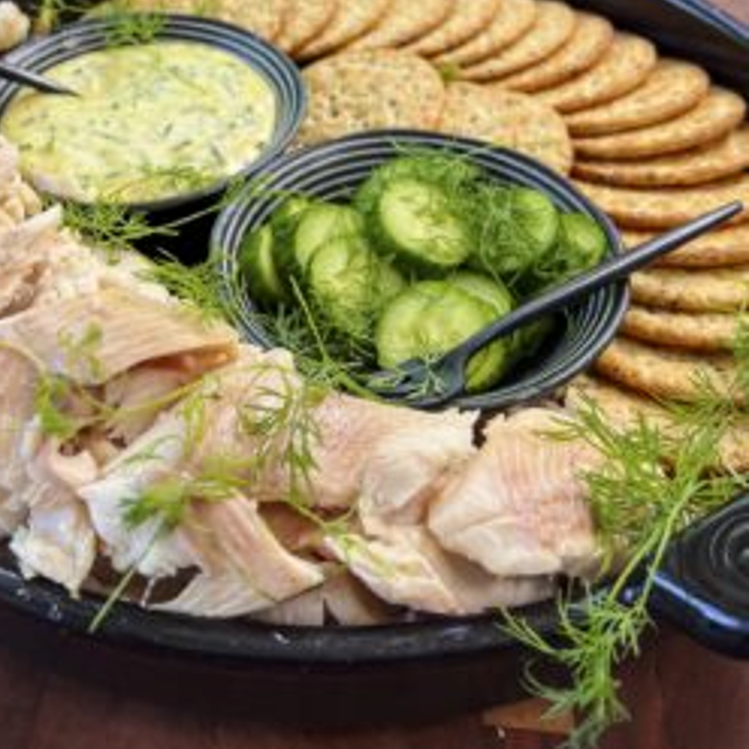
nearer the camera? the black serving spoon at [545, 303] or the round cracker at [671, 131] The black serving spoon, I think.
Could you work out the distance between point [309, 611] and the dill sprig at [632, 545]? 8 centimetres
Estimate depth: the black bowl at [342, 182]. Maybe 57 centimetres.
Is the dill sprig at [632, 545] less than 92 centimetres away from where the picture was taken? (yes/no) Yes.
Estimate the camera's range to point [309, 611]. Estimated at 44 centimetres.
